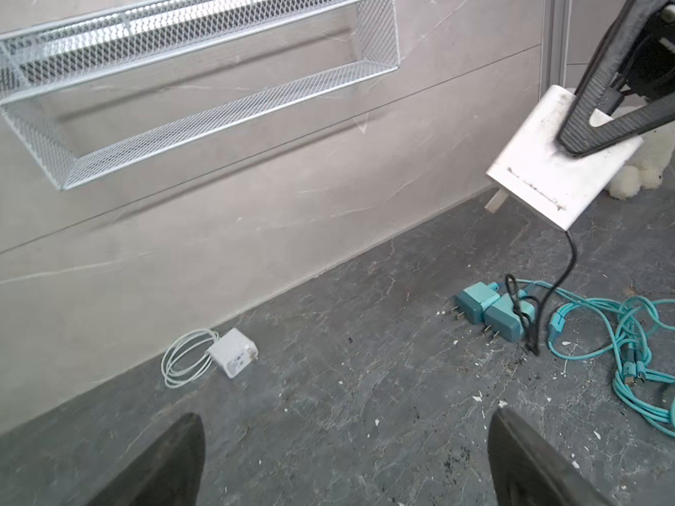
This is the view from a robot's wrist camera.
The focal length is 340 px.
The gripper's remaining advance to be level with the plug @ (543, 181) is 5 in.
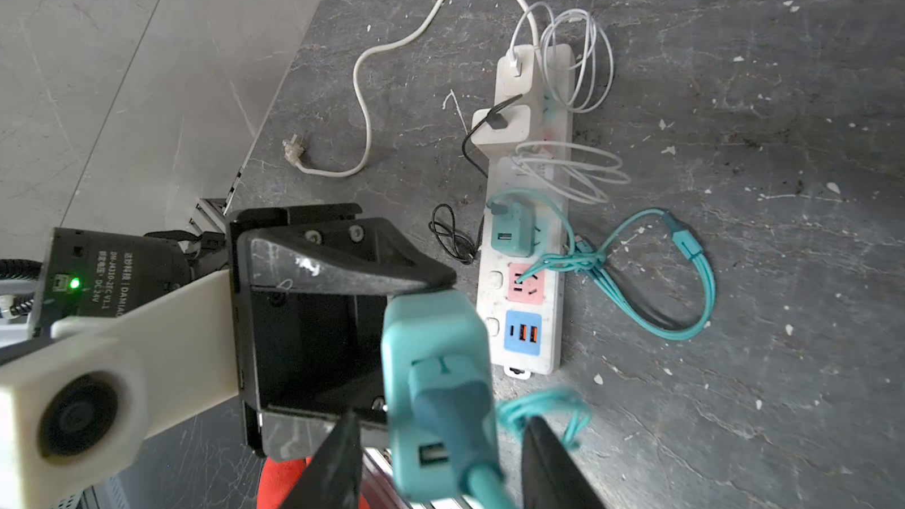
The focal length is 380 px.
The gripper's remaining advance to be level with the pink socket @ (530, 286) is 9 in.
